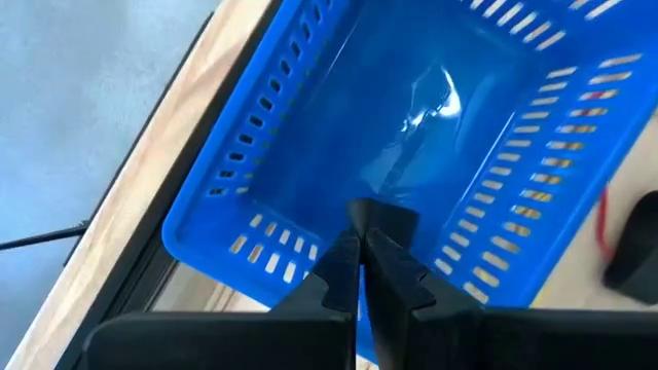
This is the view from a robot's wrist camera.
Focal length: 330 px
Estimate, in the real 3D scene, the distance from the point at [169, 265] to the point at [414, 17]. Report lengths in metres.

0.160 metres.

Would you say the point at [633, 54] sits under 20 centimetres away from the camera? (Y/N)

Y.

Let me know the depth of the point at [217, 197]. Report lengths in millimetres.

118 millimetres.

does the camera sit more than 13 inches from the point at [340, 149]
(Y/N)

N.

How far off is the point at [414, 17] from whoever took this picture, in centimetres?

14.7 centimetres.

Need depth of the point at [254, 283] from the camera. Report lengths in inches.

4.1 inches.

